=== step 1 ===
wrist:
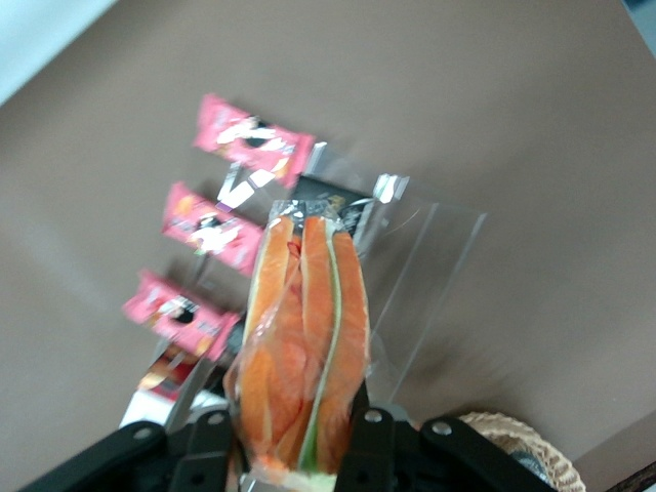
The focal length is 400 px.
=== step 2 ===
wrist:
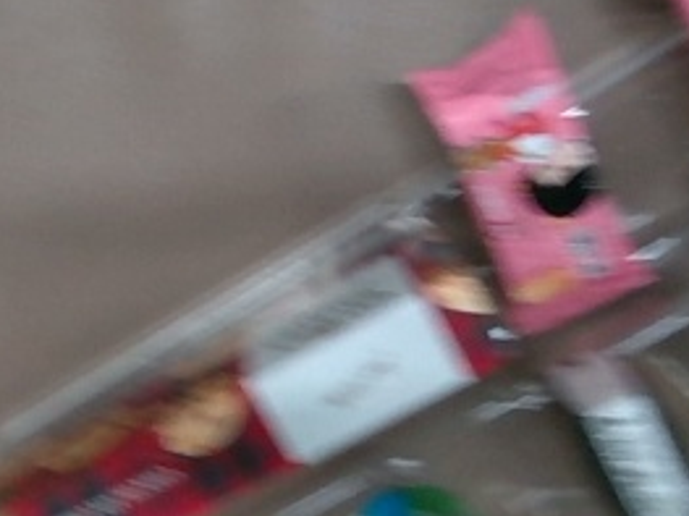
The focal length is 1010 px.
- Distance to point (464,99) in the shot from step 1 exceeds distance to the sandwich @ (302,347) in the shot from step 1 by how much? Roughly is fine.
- 32 cm
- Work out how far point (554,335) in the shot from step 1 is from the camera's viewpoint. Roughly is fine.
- 49 cm
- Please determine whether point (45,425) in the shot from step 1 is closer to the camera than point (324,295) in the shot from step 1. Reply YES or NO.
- NO
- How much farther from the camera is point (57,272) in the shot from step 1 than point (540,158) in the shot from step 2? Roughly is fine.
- 7 cm
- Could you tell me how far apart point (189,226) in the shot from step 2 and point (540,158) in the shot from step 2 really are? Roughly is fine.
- 17 cm
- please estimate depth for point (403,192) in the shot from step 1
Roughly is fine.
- 47 cm
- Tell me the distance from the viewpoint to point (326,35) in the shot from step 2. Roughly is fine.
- 48 cm
